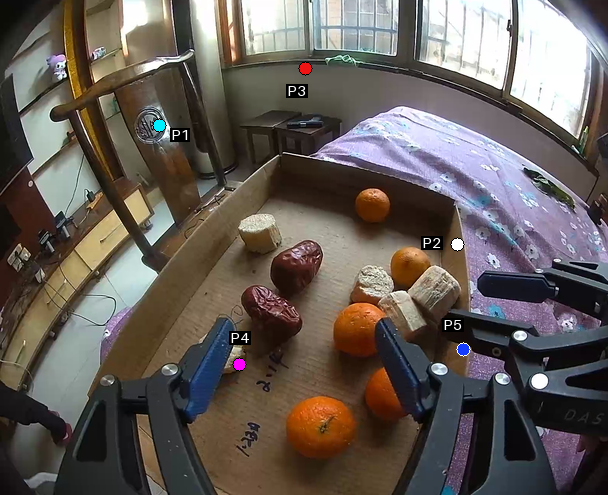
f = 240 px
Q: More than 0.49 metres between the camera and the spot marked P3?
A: yes
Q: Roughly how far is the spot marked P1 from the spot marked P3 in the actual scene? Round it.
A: 1.15 metres
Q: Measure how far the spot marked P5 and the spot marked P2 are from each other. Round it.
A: 0.10 metres
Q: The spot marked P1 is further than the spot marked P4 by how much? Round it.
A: 0.37 metres
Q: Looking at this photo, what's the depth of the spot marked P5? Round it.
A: 0.11 metres
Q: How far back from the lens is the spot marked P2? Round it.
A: 0.18 metres
